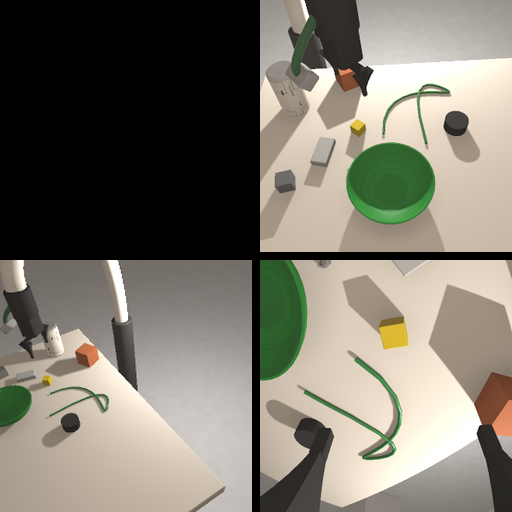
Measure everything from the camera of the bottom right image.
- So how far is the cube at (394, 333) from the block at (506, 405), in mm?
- Approx. 142 mm
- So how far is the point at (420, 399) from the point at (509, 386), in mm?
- Approx. 119 mm
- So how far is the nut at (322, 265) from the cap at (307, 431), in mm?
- Approx. 230 mm
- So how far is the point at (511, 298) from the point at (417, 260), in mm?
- Approx. 113 mm
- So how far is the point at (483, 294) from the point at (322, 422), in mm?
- Approx. 290 mm
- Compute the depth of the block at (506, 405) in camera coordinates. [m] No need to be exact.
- Approx. 0.18 m
